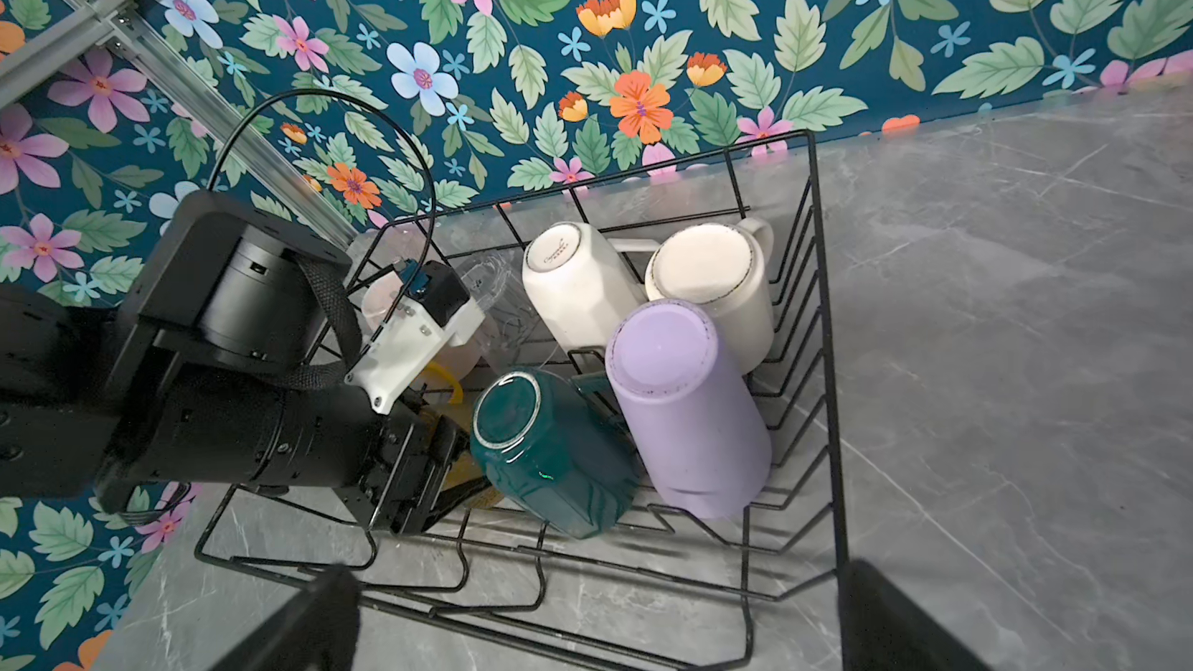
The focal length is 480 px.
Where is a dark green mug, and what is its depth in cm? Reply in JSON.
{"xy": [544, 460], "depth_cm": 27.9}
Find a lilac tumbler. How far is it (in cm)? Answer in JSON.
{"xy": [685, 408], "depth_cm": 23.8}
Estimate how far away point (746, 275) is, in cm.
31.2
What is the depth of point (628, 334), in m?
0.262
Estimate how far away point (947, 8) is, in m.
0.391
